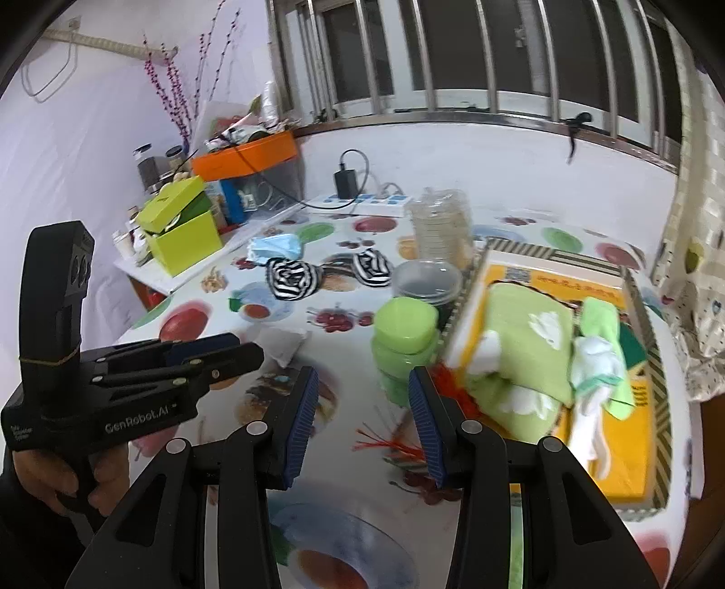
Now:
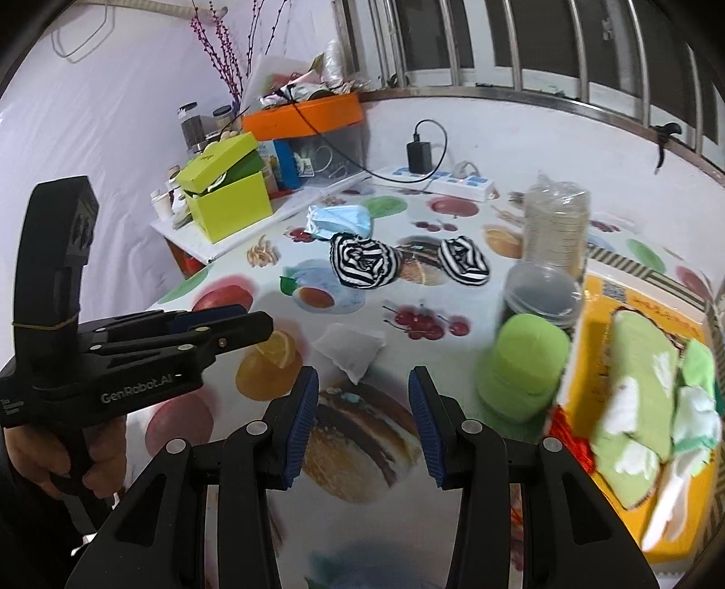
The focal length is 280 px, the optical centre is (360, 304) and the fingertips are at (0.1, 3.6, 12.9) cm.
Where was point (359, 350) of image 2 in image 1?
[286, 344]
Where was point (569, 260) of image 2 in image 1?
[450, 253]
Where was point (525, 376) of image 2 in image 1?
[399, 342]
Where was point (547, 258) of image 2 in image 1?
[433, 255]
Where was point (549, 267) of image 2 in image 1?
[432, 261]
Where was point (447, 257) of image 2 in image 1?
[357, 267]
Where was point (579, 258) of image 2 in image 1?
[463, 250]
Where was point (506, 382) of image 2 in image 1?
[386, 349]
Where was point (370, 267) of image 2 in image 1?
[297, 283]
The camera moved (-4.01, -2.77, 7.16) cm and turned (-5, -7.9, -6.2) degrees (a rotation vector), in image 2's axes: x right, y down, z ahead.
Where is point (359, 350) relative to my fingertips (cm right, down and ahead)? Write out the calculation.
In image 1: (286, 344)
Lens distortion: small
Without the rotation = (286, 344) rotated by (5, 7.9, 6.2) degrees = (324, 313)
Disparity in y = 313 - 350 = -37 px
Pixels from centre = 313 - 304 = 9 px
Depth = (focal length * move down - pixels from centre * move ahead) / disparity = (280 * (-2.77) - 9 * 7.16) / (-37) = (-775.6 - 64.44) / (-37) = -840.04 / (-37) = 22.7 cm
Right of the camera = (x - centre x) * depth / focal length = (359 - 360) * 22.7 / 280 = -0.1 cm
Down from the camera = (y - centre y) * depth / focal length = (350 - 304) * 22.7 / 280 = 3.7 cm
From the fingertips = (right, down, depth) - fingertips = (-0.1, 3.7, 22.7) - (0.1, 3.6, 12.9) = (-0.2, 0.1, 9.8) cm
If I closed now, would that point be between the fingertips? no
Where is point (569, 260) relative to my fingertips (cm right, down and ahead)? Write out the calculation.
In image 1: (450, 253)
Lens distortion: too large to triangulate
Depth ≈ 19.0 cm
Right of the camera ≈ 18.1 cm
Down from the camera ≈ -3.8 cm
From the fingertips = (right, down, depth) - fingertips = (18.1, -3.8, 19.0) - (0.1, 3.6, 12.9) = (18.0, -7.4, 6.1) cm
If I closed now, would that point be between the fingertips? no
